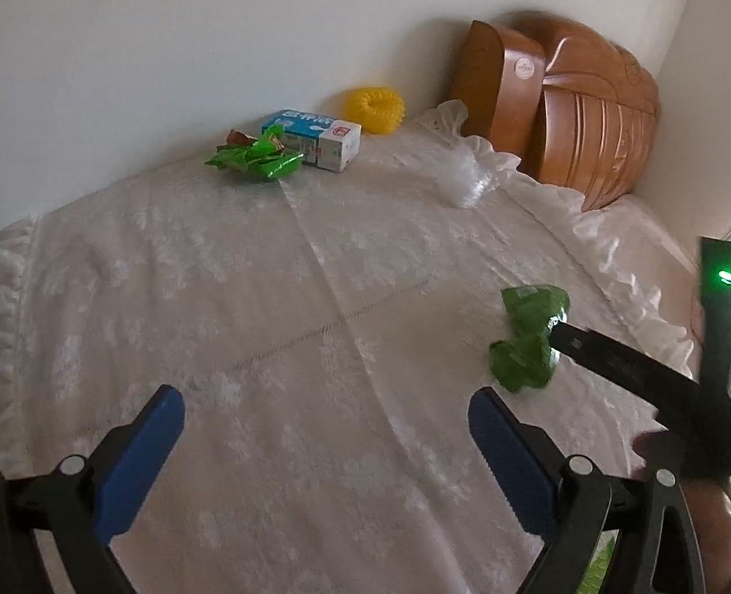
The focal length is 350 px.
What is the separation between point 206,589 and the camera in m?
0.143

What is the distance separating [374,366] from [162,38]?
1.279 ft

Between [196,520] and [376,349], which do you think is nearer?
[196,520]

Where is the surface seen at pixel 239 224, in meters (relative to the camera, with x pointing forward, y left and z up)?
(0.317, 0.119, 0.070)

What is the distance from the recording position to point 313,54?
0.365 metres

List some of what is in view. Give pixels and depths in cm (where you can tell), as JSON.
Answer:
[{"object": "crumpled green wrapper", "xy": [527, 340], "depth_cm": 25.7}, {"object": "white lace cloth", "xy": [275, 360]}, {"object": "yellow ring", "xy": [374, 109]}, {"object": "green mesh basket", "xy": [590, 583]}]

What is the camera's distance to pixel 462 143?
0.482 metres

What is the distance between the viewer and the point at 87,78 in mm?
230

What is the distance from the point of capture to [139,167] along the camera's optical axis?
34.5 centimetres

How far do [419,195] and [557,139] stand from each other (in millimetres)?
405

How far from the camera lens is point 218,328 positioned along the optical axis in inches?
9.77

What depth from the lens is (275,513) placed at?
0.601ft

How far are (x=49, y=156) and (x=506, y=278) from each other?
51.8cm

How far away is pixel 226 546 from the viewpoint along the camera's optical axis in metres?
0.164

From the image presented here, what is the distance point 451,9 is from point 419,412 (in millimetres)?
546

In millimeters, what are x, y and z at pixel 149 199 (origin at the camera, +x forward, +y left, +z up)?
(323, 233, 108)

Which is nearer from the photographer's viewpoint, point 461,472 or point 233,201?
point 461,472

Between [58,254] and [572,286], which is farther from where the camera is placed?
[572,286]
